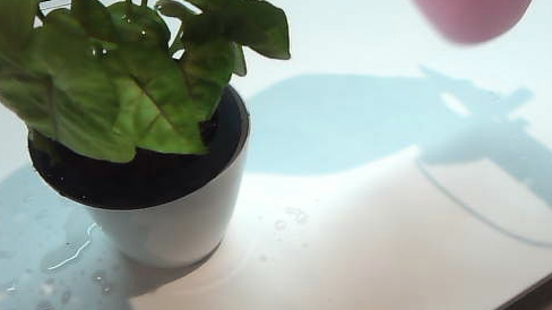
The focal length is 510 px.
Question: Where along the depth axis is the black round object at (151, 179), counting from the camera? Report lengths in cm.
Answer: 31.3 centimeters

